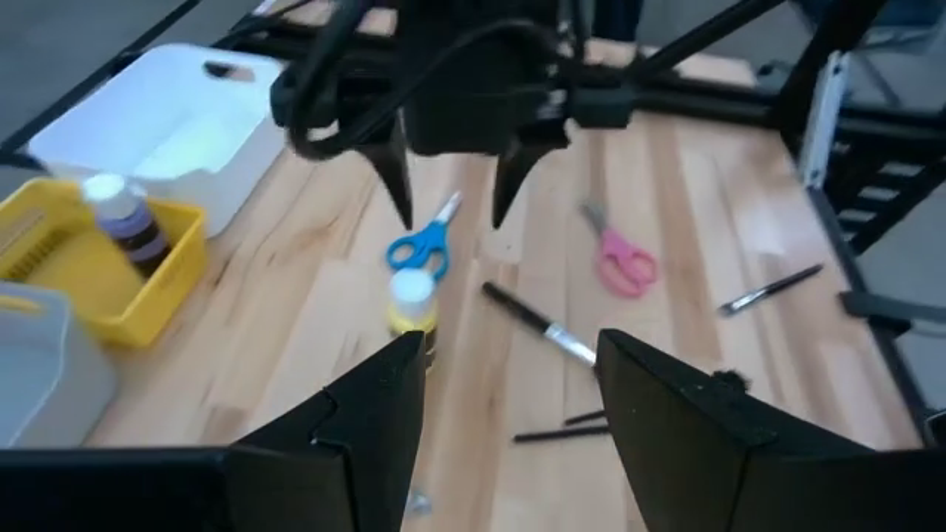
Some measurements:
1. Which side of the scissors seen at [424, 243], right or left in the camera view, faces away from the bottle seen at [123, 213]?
Right
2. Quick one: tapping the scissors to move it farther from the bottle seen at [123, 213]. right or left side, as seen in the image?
Left
